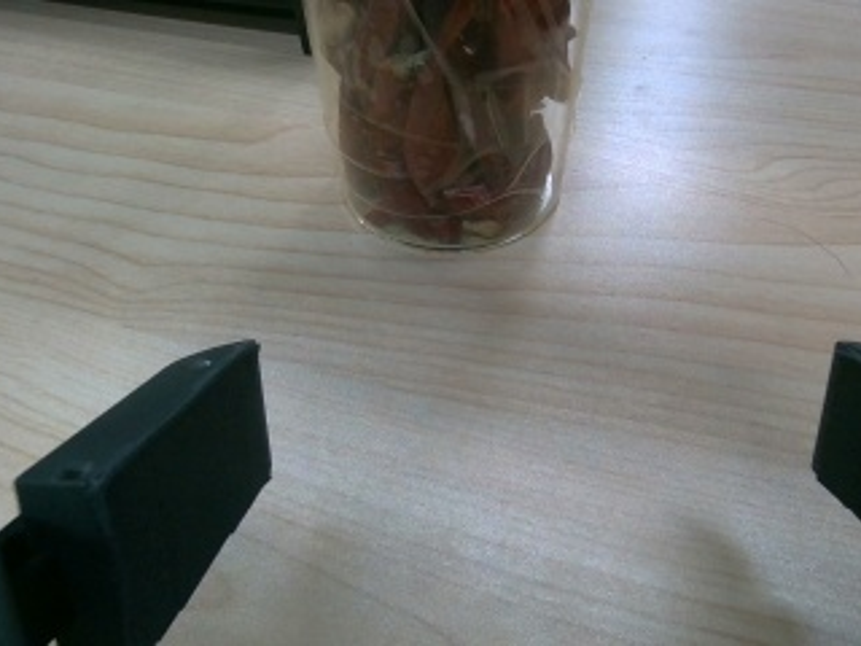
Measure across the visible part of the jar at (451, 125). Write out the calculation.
Actual span ≈ 6.0 cm
Edge pixels: (326, 125), (569, 125)
Span in pixels = 569 - 326 = 243 px
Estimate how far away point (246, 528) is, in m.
0.109
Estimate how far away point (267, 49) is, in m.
0.216
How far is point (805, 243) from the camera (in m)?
0.162
